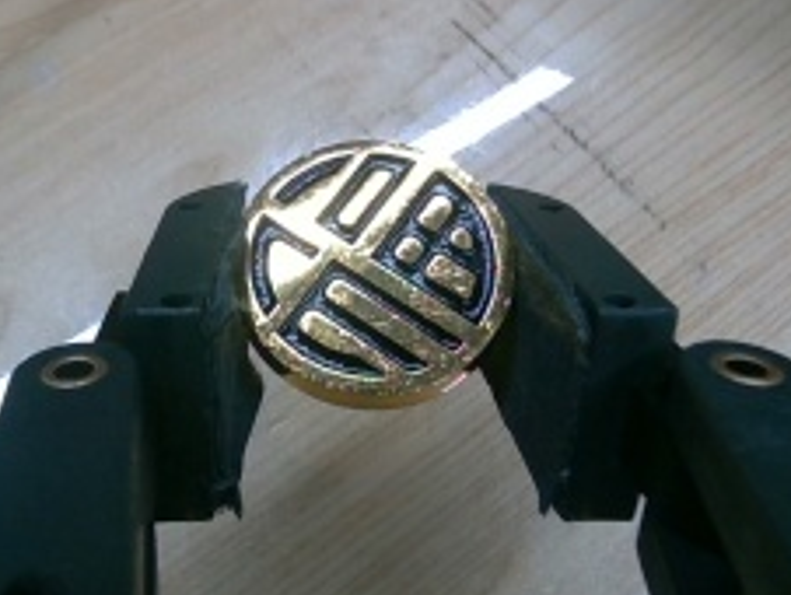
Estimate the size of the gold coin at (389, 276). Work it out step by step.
Real size: about 3.2 cm
Edge pixels: (246, 276), (509, 276)
Size in pixels = 509 - 246 = 263 px
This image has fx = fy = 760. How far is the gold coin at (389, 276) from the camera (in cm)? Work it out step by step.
Distance from the camera = focal length * real size / size in pixels = 760 * 3.2 / 263 = 9.2 cm
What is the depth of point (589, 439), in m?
0.080
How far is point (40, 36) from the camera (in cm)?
17.6
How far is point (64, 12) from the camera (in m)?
0.178
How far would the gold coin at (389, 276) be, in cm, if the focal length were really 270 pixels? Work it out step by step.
Distance from the camera = focal length * real size / size in pixels = 270 * 3.2 / 263 = 3.3 cm
